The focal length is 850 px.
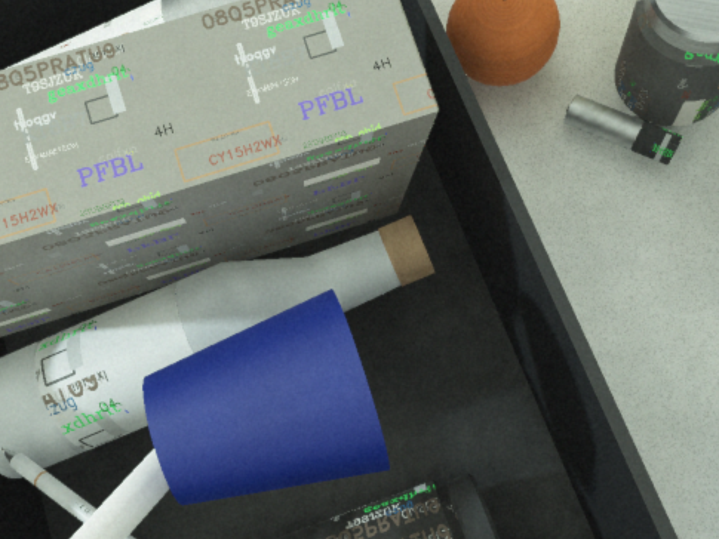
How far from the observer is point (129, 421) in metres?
0.40

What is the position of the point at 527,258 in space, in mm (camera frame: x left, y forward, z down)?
(-66, 339, -4)

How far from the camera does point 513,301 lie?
0.41m

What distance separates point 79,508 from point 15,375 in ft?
0.24

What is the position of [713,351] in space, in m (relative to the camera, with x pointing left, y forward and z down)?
(-0.195, 0.472, 0.045)

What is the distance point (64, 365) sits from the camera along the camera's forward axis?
391 mm

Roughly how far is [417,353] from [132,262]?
0.19 m

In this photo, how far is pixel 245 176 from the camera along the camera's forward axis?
0.30m

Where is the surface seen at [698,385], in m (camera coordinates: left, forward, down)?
(-0.185, 0.468, 0.064)

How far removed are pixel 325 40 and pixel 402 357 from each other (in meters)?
0.23

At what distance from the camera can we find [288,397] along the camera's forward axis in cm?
30.3

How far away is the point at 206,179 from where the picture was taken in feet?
0.95

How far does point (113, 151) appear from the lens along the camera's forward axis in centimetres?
29.1

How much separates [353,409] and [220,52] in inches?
5.32

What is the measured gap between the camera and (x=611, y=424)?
0.997 feet

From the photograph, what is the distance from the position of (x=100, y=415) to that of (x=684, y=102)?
0.35 m

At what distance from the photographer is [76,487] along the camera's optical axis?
49.0cm
